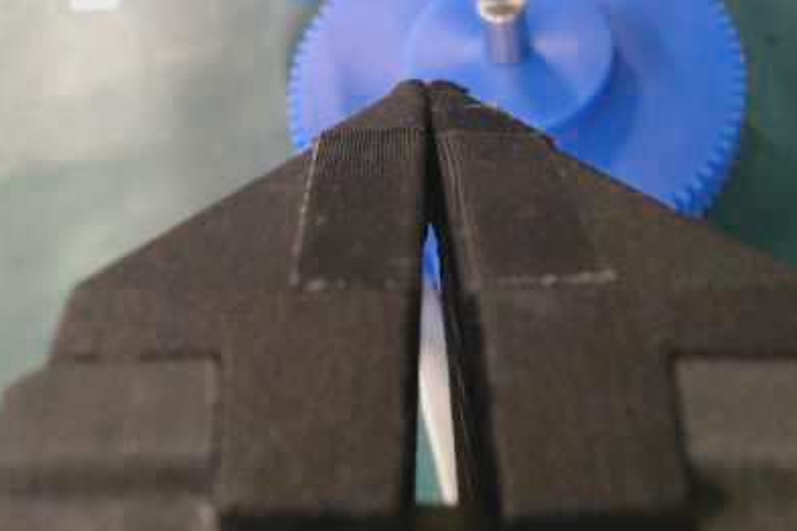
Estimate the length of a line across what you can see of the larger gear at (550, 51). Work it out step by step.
Real size ≈ 12.1 cm
Endpoints: (320, 14), (744, 83)
Size in pixels = √((744 - 320)² + (83 - 14)²) = 430 px
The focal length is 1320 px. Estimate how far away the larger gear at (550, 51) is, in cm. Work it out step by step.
Distance from the camera = focal length · real size / size in pixels = 1320 · 12.1 / 430 = 37.1 cm
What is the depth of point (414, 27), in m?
0.36
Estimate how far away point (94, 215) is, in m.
0.41
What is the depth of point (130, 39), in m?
0.46
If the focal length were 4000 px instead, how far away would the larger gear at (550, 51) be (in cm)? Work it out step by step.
Distance from the camera = focal length · real size / size in pixels = 4000 · 12.1 / 430 = 112.6 cm
